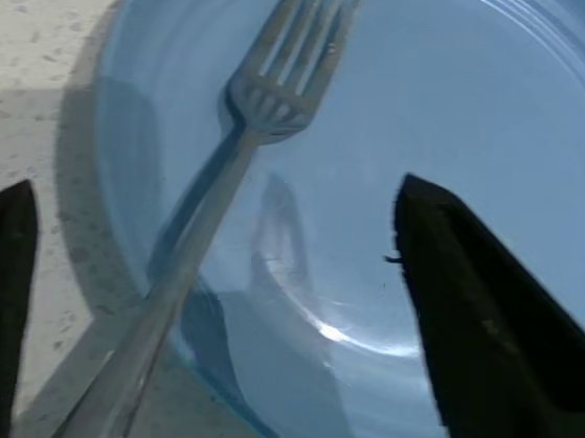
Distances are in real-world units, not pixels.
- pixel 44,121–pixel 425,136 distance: 0.12 metres
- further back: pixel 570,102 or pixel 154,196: pixel 570,102
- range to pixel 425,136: 0.22 metres
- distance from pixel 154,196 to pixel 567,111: 0.14 metres
